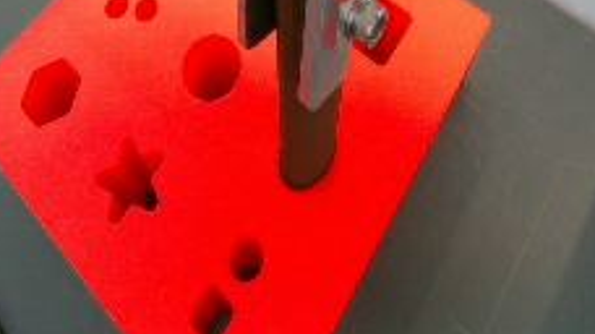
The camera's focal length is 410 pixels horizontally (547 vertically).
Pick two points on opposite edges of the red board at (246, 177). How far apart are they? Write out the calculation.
True size ~ 23.4 cm
Edges: (7, 51), (376, 246)
Apparent size = sqrt((376 - 7)**2 + (246 - 51)**2) = 417 px
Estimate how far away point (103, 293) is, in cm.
19.3
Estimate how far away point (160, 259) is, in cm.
19.8
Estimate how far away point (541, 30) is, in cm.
29.3
